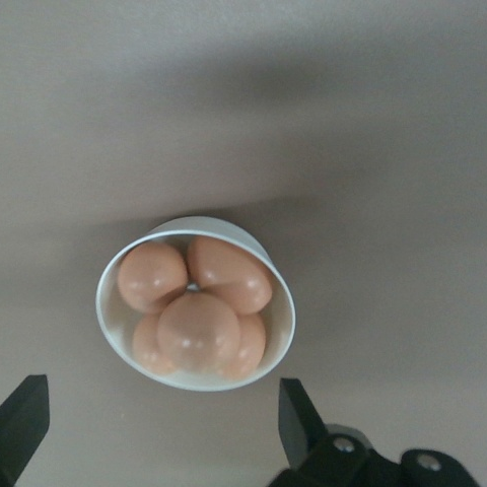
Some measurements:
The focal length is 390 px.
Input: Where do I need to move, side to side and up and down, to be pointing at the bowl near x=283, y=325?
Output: right by 67 mm, up by 2 mm
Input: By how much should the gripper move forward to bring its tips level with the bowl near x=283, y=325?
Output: 76 mm
